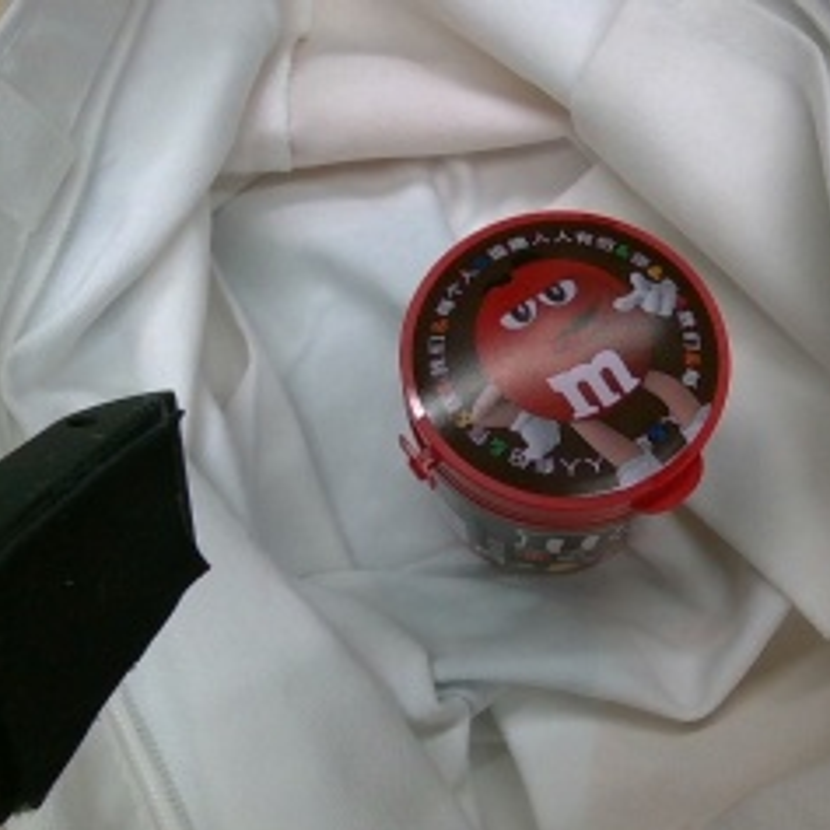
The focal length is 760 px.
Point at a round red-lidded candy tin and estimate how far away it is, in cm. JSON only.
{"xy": [562, 341], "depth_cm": 14.7}
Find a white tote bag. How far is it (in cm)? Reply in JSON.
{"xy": [211, 169], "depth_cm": 20.6}
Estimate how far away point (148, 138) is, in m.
0.200
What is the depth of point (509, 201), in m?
0.252
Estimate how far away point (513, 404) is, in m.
0.144
